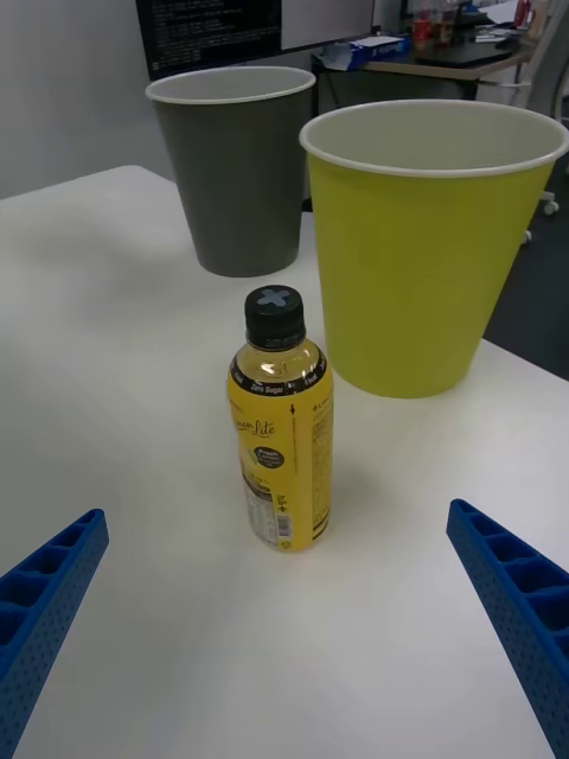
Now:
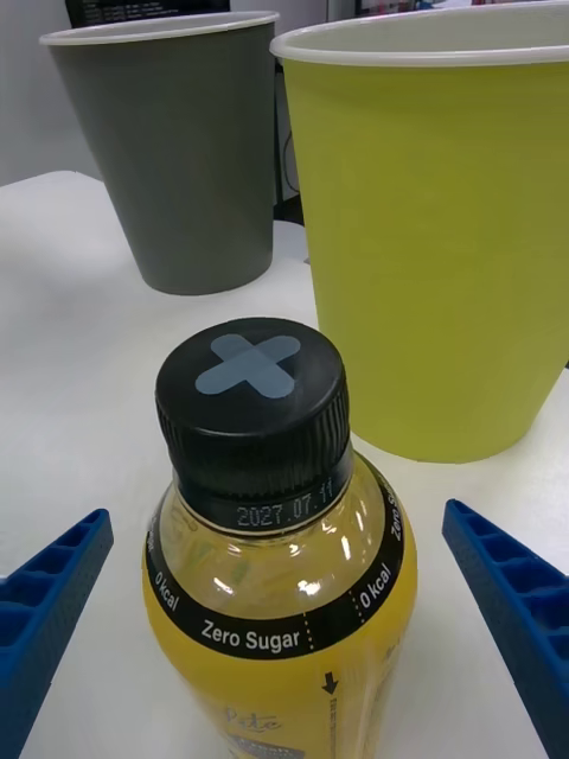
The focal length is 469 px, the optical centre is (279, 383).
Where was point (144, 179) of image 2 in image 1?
[209, 192]
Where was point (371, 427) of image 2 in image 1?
[353, 370]
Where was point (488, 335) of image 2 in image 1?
[417, 309]
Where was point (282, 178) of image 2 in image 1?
hidden
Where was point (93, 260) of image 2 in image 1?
[160, 246]
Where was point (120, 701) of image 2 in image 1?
[189, 504]
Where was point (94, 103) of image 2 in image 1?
[179, 140]
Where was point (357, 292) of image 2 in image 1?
[342, 280]
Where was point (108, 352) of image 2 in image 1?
[175, 315]
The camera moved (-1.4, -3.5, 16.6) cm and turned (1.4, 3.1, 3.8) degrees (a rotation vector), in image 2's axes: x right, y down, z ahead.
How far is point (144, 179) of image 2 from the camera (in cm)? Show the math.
Same point in image 1: (209, 192)
Lens distortion: small
Without the rotation = (209, 192) rotated by (-1.4, -3.1, -3.8) degrees = (171, 209)
Shift in y = 209 − 179 = 30 px
Pixels from centre = 209 − 383 = -174 px
Depth = (focal length × move down − pixels from centre × move ahead) ÷ shift = (469 × (-3.5) − (-174) × 16.6) ÷ 30 = (-1641.5 − (-2888.4)) ÷ 30 = 1246.9 ÷ 30 = 41.6 cm
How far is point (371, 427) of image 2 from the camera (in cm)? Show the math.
Same point in image 1: (353, 370)
Lens distortion: small
Without the rotation = (353, 370) rotated by (-1.4, -3.1, -3.8) degrees = (327, 378)
Shift in y = 378 − 427 = -49 px
Pixels from centre = 378 − 383 = -5 px
Depth = (focal length × move down − pixels from centre × move ahead) ÷ shift = (469 × (-3.5) − (-5) × 16.6) ÷ (-49) = (-1641.5 − (-83)) ÷ (-49) = -1558.5 ÷ (-49) = 31.8 cm
